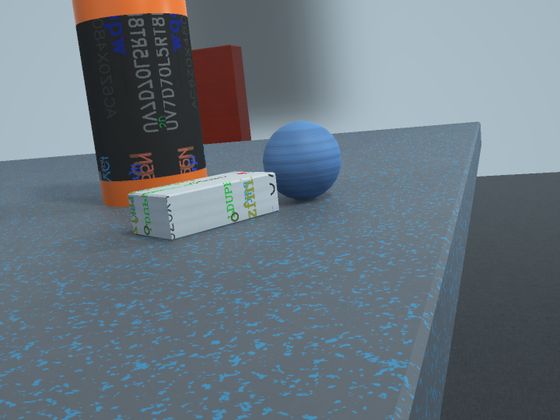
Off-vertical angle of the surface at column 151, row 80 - 0 deg
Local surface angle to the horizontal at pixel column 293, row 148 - 65 deg
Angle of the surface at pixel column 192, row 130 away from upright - 0 deg
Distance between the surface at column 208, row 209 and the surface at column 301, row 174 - 56 mm
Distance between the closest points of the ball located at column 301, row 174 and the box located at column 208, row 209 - 10 mm
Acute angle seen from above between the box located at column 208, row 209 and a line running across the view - 44 deg
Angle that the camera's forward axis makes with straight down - 80 deg
